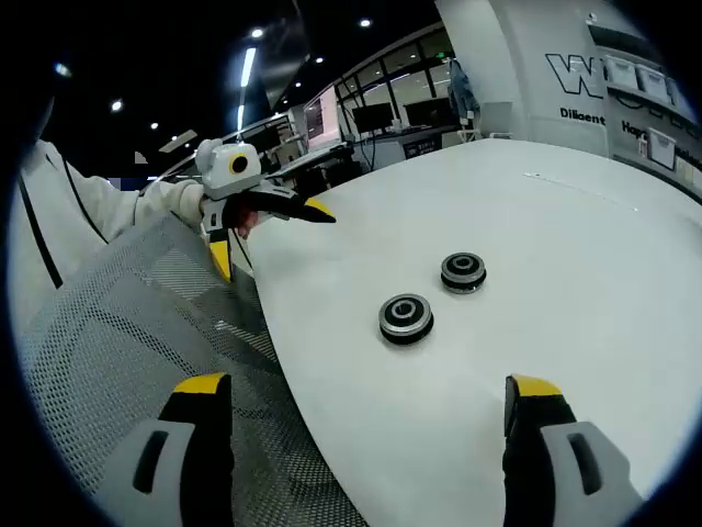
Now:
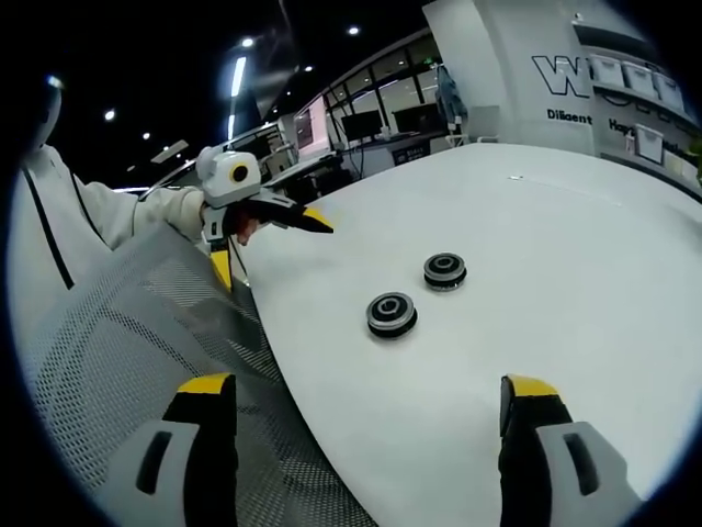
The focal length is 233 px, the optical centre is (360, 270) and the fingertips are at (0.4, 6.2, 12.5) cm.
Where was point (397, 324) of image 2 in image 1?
[413, 330]
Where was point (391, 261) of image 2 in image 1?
[402, 259]
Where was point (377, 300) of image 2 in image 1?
[391, 302]
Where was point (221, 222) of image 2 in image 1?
[220, 213]
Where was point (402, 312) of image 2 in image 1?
[418, 316]
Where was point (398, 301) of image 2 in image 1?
[414, 304]
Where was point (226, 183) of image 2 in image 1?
[225, 175]
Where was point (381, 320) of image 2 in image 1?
[395, 324]
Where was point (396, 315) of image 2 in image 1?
[412, 320]
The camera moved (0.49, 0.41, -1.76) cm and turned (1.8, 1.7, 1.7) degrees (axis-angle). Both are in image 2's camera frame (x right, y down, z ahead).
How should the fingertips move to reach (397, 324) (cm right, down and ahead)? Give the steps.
Match in image 1: (413, 330)
Lens distortion: small
Corrected for the turn = (413, 330) rotated by (-1.8, -1.7, -1.7) degrees = (408, 336)
Shift in y = 336 - 324 = 12 px
Pixels from centre = 336 - 270 = 66 px
Depth = (focal length · move down - pixels from centre · move ahead) / shift = (233 · 0.41 - 66 · (-1.76)) / 12 = (95.53 - (-116.16)) / 12 = 211.69 / 12 = 17.6 cm
Right of the camera ≈ 2.9 cm
Down from the camera ≈ 4.3 cm
From the fingertips = (right, down, depth) - fingertips = (2.9, 4.3, 17.6) - (0.4, 6.2, 12.5) = (2.5, -1.9, 5.1) cm
Between the fingers? no
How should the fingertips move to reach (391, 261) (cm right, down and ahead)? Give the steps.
Match in image 1: (402, 259)
Lens distortion: small
Corrected for the turn = (402, 259) rotated by (-1.8, -1.7, -1.7) degrees = (395, 265)
Shift in x = 395 - 391 = 4 px, too small to triangulate
Depth ≈ 28.9 cm
Right of the camera = (x - centre x) · depth / focal length = (391 - 360) · 28.9 / 233 = 3.8 cm
Down from the camera = (y - centre y) · depth / focal length = (261 - 270) · 28.9 / 233 = -1.1 cm
From the fingertips = (right, down, depth) - fingertips = (3.8, -1.1, 28.9) - (0.4, 6.2, 12.5) = (3.4, -7.3, 16.4) cm
Between the fingers? no
